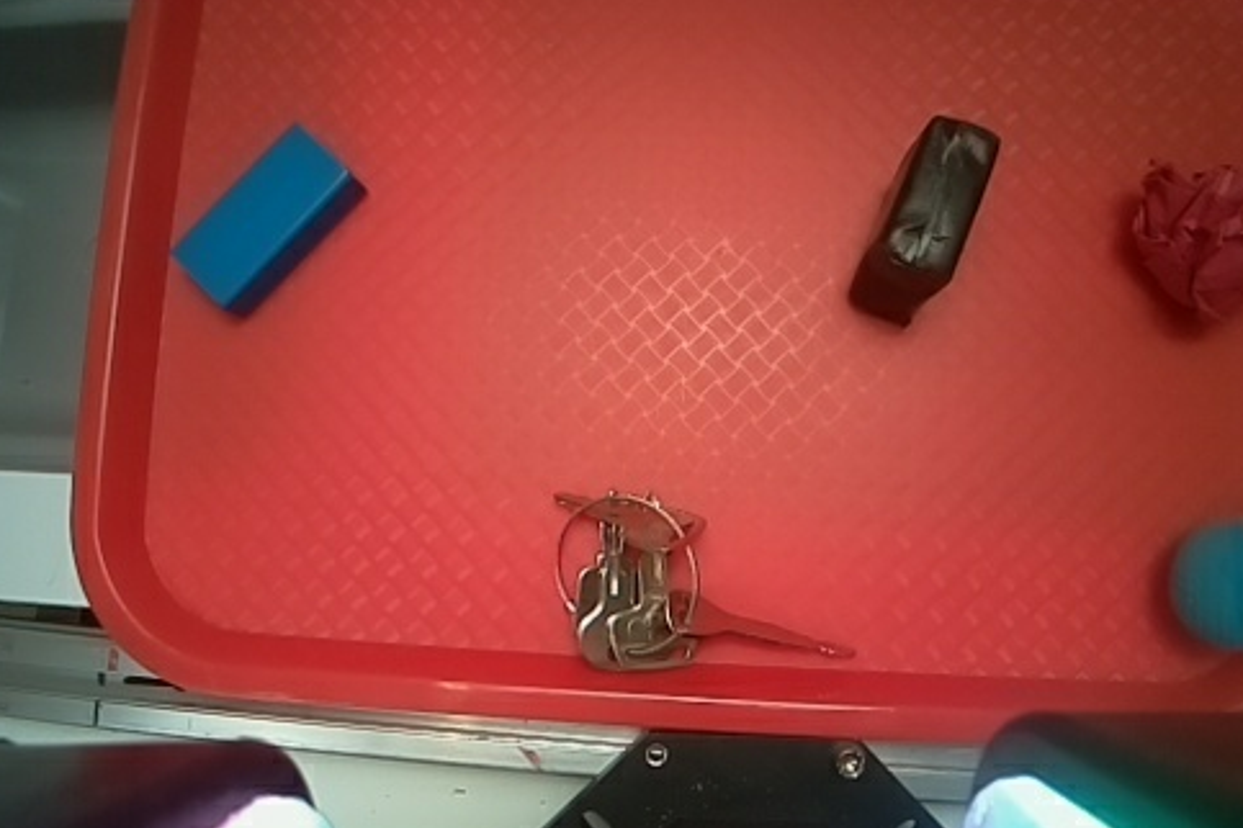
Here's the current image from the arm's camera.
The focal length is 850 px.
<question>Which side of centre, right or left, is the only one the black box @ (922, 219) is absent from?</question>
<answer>Left.</answer>
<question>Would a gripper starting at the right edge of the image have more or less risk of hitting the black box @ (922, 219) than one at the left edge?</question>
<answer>More.</answer>
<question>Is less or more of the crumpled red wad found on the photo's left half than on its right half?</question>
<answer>Less.</answer>
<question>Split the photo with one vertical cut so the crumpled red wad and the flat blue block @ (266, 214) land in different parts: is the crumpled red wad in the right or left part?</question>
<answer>Right.</answer>
